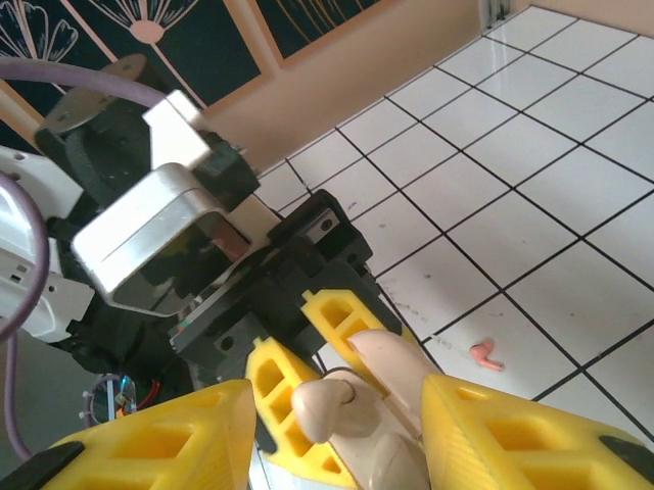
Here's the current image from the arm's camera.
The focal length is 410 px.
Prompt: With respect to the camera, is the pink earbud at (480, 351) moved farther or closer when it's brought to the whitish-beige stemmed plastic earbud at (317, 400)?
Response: closer

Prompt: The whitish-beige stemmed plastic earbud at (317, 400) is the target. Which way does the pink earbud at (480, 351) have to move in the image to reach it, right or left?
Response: left

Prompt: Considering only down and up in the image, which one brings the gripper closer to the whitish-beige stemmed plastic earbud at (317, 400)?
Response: down

